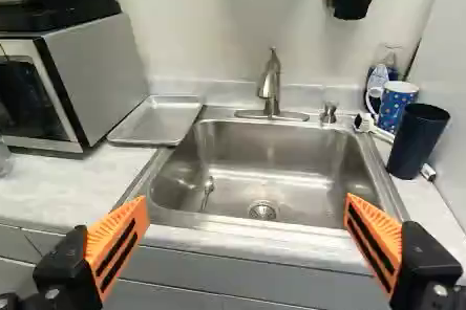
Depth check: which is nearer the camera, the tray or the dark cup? The dark cup.
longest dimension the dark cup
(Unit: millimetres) About 179 millimeters.
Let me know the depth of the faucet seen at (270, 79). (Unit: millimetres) About 632 millimeters.
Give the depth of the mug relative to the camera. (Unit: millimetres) About 698 millimeters.
